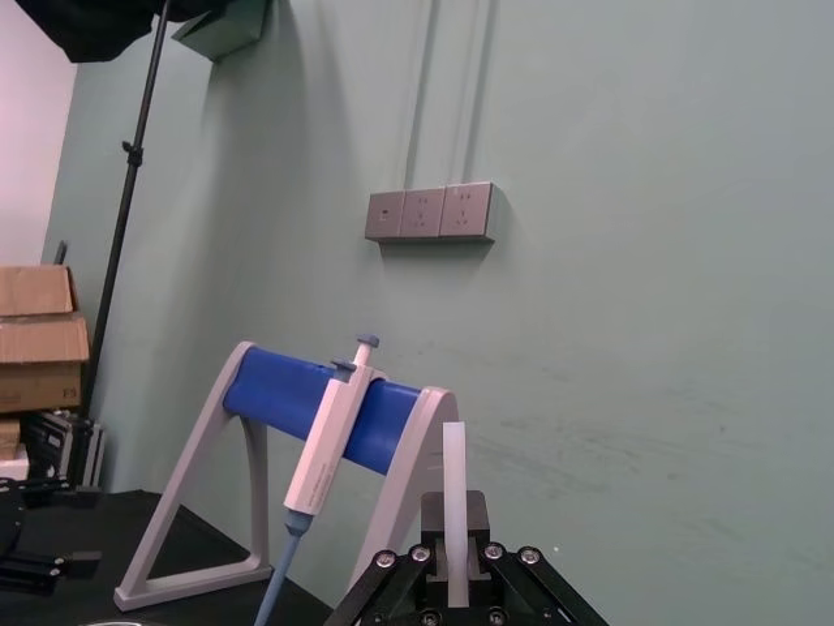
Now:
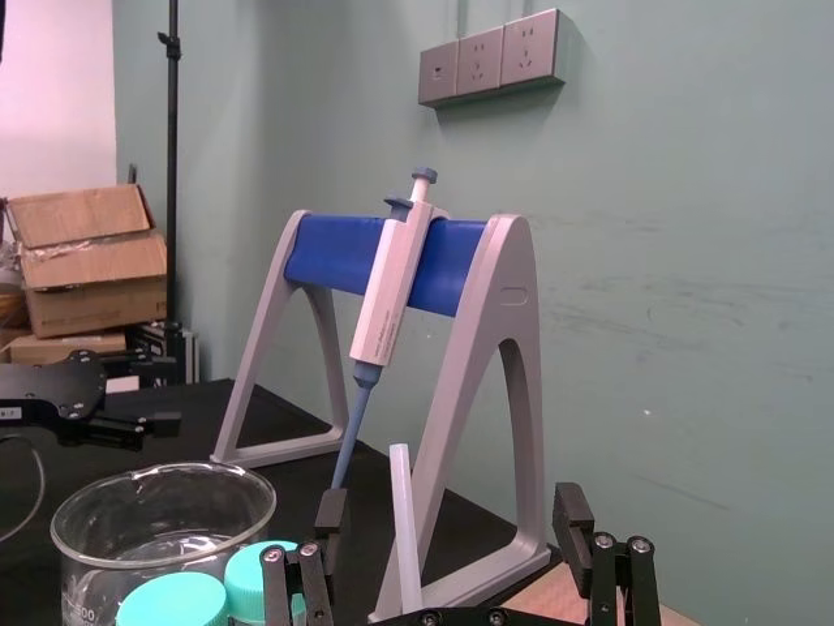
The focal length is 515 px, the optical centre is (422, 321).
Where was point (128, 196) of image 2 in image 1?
[55, 277]
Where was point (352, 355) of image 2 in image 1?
[286, 503]
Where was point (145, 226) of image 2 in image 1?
[68, 308]
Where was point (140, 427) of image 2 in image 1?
[55, 569]
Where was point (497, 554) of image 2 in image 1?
out of view
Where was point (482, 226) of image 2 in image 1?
[416, 394]
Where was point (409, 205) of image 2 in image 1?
[353, 368]
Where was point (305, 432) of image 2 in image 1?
[222, 560]
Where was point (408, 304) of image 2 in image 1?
[343, 456]
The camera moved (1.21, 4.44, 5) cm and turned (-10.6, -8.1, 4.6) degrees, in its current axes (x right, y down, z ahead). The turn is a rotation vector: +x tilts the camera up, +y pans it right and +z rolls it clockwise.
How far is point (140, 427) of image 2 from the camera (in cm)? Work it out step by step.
In image 1: (55, 569)
Lens distortion: small
Corrected for the turn = (55, 569) rotated by (10.6, 8.1, -4.6) degrees = (189, 467)
Parallax in x = 189 - 140 = 49 px
Pixels from centre = 189 - 422 = -233 px
Depth = (focal length * move right - pixels from centre * move ahead) / parallax = (515 * 1.21 - (-233) * 5) / 49 = (623.15 - (-1165)) / 49 = 1788.15 / 49 = 36.5 cm
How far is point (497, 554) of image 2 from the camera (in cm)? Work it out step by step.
In image 1: out of view, so can't triangulate
Estimated depth ≈ 39.9 cm
